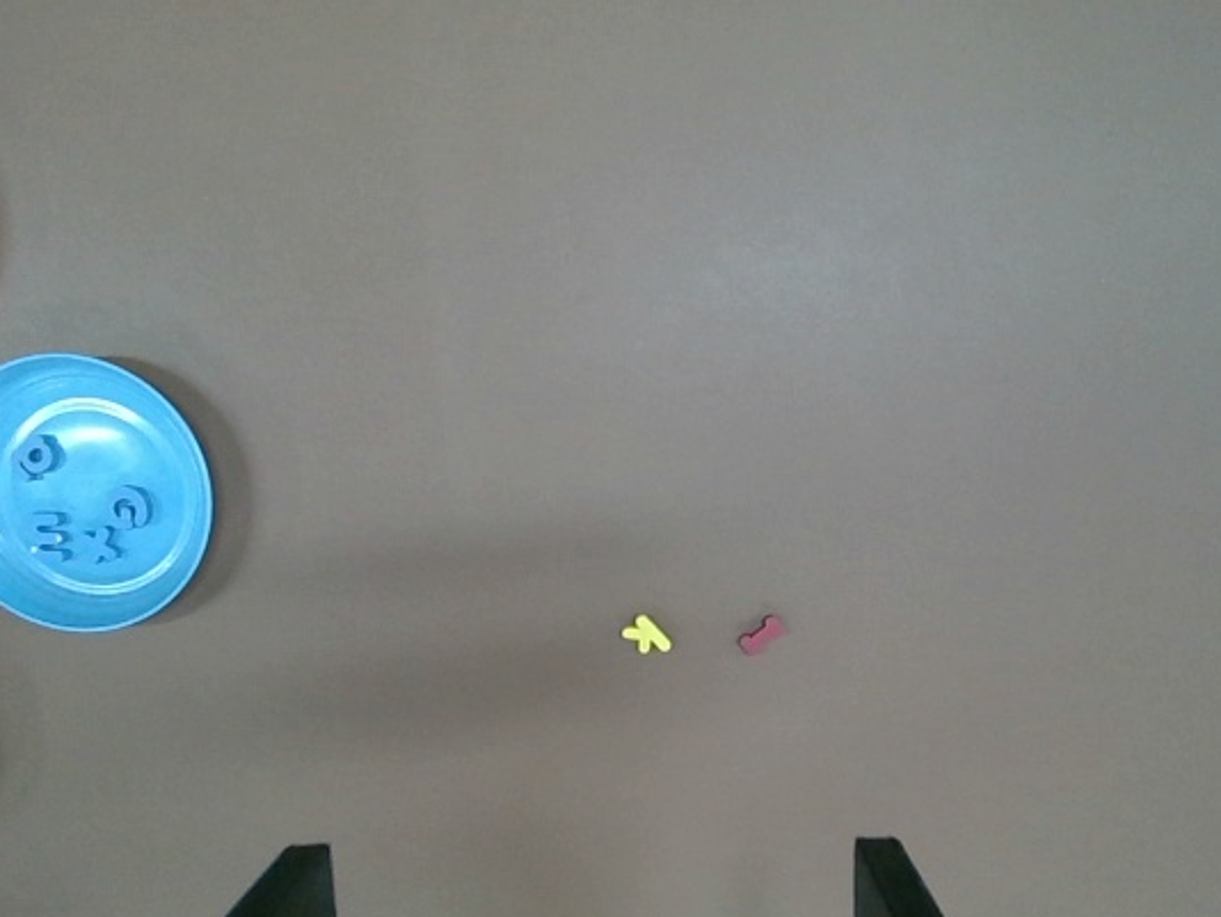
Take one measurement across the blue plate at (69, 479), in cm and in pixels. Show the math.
Physical size ≈ 19.6 cm
Edge pixels: (72, 355), (72, 630)
Size in the image = 630 - 355 = 275 px
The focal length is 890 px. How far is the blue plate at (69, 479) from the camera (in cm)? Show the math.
Distance from the camera = focal length × physical size / size in the image = 890 × 19.6 / 275 = 63.4 cm
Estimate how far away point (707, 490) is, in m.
0.643
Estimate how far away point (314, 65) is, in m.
0.595
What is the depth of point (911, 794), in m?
0.683
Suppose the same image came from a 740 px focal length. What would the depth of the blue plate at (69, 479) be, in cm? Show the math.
Distance from the camera = focal length × physical size / size in the image = 740 × 19.6 / 275 = 52.7 cm
